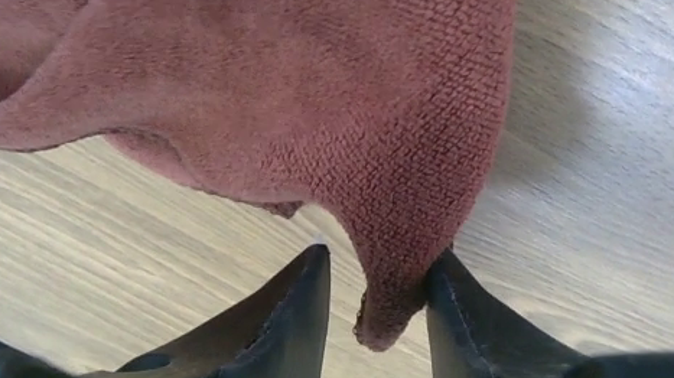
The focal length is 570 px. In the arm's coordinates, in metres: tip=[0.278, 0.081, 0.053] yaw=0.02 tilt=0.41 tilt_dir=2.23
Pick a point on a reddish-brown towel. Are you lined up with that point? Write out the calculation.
Reddish-brown towel: at (273, 10)
Going straight down, the gripper lands at: (376, 255)
Offset right in the picture ≈ -0.022 m
Offset up in the picture ≈ 0.062 m
Picture right, in the arm's axes = (cos(yaw), sin(yaw)) = (cos(0.02), sin(0.02)) = (1.000, 0.020)
Picture up, in the arm's axes = (-sin(yaw), cos(yaw)) = (-0.020, 1.000)
Move = offset right × picture right + offset up × picture up = -0.022 × (1.000, 0.020) + 0.062 × (-0.020, 1.000) = (-0.023, 0.062) m
New position = tip + move = (0.278, 0.081) + (-0.023, 0.062) = (0.255, 0.143) m
Length of the move = √((-0.023)² + 0.062²) = 0.066 m
Lined up (within 0.02 m)? 0.066 ≥ 0.02, so no
